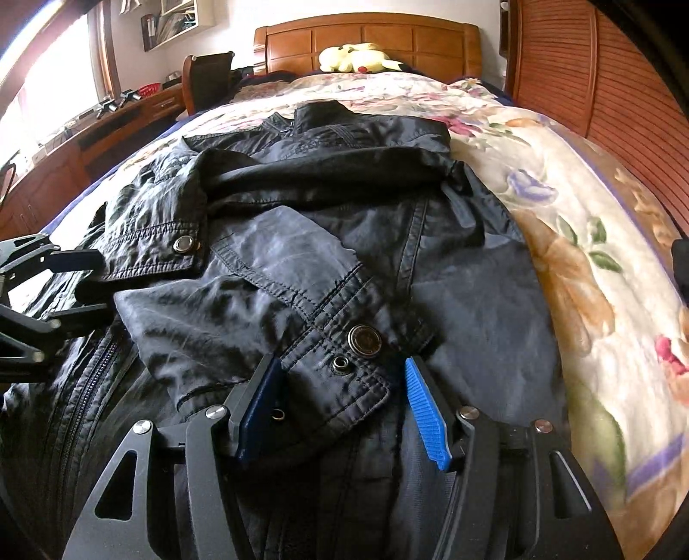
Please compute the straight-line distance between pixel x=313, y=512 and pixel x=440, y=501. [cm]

Close to 4.6 cm.

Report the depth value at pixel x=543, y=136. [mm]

325 mm from the camera.

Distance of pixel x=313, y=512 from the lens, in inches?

Roughly 2.9 in.

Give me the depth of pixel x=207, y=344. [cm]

Maybe 10.3 cm.

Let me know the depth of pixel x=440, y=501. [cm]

7.2 cm from the camera.

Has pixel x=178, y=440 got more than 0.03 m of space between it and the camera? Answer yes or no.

Yes.

